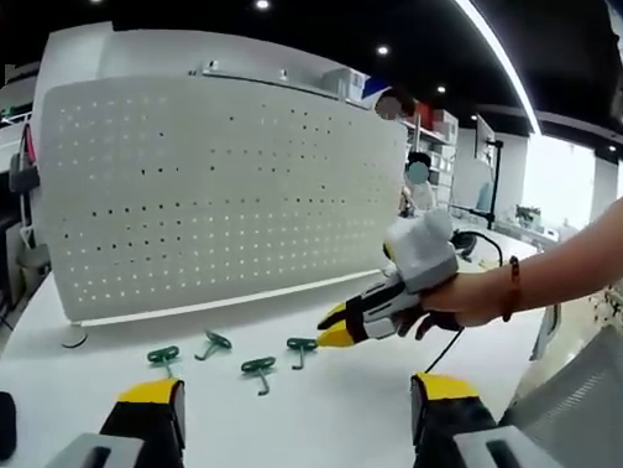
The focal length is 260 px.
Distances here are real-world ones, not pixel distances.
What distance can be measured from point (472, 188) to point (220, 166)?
531.3 centimetres

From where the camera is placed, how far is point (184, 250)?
36.5 cm

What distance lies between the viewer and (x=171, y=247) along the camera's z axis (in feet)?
1.152

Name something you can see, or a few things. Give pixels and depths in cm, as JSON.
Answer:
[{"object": "white worktop", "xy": [299, 450], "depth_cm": 18.3}, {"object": "big white pegboard", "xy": [220, 196], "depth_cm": 37.8}]

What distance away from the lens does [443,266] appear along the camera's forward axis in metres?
0.240

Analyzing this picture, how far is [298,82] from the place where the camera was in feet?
9.400

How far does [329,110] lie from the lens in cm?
44.5

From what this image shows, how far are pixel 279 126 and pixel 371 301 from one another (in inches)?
11.81

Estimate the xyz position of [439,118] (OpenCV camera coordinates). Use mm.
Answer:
(2488, -2275, 4283)

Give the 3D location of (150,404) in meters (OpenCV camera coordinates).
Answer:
(-0.060, 0.063, 0.068)

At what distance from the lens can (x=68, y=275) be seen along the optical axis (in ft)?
0.843

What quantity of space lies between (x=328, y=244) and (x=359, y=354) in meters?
0.244

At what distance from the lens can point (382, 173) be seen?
565 mm

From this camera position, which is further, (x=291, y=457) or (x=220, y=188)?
(x=220, y=188)

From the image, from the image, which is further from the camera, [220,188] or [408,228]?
[220,188]

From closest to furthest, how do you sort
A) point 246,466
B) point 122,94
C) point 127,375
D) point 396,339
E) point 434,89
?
point 246,466
point 127,375
point 122,94
point 396,339
point 434,89

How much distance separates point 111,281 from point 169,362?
156mm

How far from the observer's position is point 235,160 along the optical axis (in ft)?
1.232
